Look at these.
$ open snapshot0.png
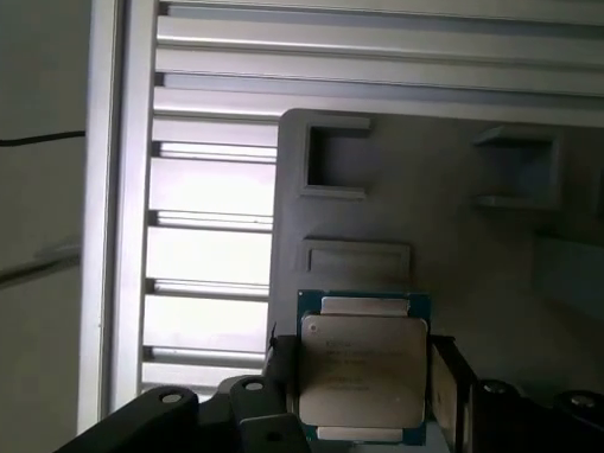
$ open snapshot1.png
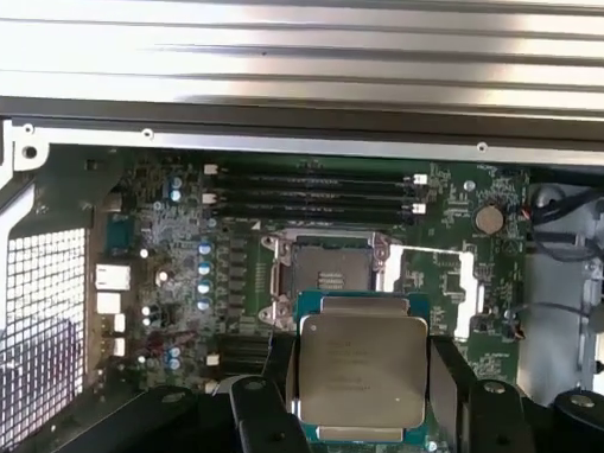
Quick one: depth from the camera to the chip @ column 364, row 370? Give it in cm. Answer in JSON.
{"estimate_cm": 15.9}
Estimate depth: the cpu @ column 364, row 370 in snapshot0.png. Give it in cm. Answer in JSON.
{"estimate_cm": 15.6}
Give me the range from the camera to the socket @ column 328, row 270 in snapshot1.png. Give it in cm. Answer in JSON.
{"estimate_cm": 34.6}
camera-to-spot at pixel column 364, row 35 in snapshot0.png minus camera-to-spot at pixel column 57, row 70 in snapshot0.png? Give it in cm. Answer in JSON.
{"estimate_cm": -87.2}
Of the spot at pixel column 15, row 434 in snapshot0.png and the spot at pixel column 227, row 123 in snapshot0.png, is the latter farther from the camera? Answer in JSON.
{"estimate": false}
